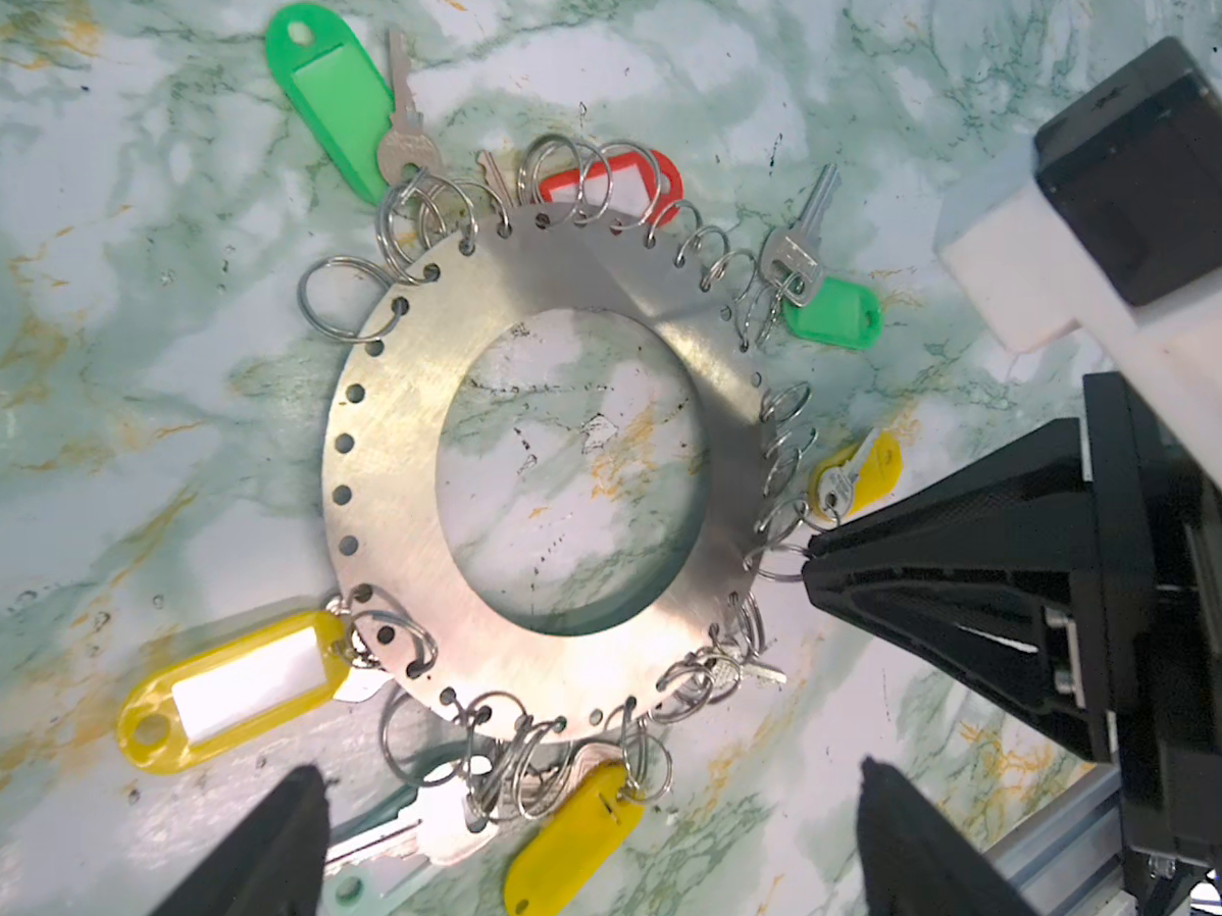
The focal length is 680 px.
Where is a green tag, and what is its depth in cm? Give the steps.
Pixel: (333, 84)
Opposite edges: (305, 123), (378, 71)
Size in pixels = √((378 − 305)² + (123 − 71)²) = 90 px
Real size ≈ 2.2 cm
Depth = focal length × real size ÷ size in pixels = 680 × 2.2 ÷ 90 = 16.6 cm
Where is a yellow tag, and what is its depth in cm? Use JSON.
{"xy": [591, 823], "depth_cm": 19.7}
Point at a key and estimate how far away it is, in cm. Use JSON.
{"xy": [407, 152], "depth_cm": 17.4}
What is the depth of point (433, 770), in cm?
18.0
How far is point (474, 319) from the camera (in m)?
0.183
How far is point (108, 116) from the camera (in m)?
0.145
